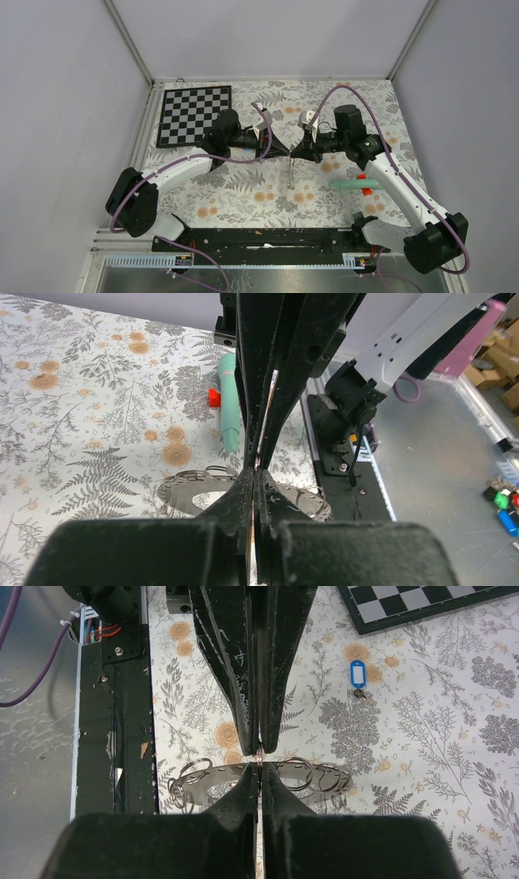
> the depth at the spot at [343, 370]?
41.6 cm.
> What's the distance to the spot at [197, 427] from the camera position?
46.2 cm.
> Need depth of the spot at [226, 330] from the camera.
17.2 cm.
> Range to the spot at [309, 396]?
56.2 cm.
